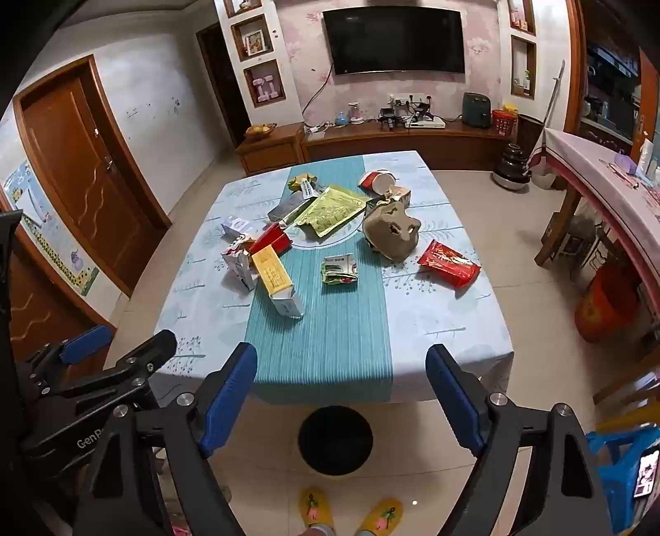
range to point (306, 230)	60 centimeters.
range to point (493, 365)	35 centimeters.
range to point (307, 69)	181 centimeters.
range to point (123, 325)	152 centimeters.
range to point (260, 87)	190 centimeters.
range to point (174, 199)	252 centimeters.
